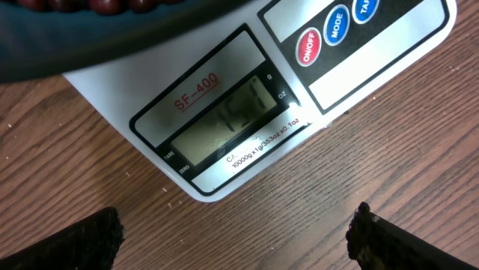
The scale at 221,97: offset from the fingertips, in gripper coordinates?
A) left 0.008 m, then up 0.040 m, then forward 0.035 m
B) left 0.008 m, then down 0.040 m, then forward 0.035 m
A
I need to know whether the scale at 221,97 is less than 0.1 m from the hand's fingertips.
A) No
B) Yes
B
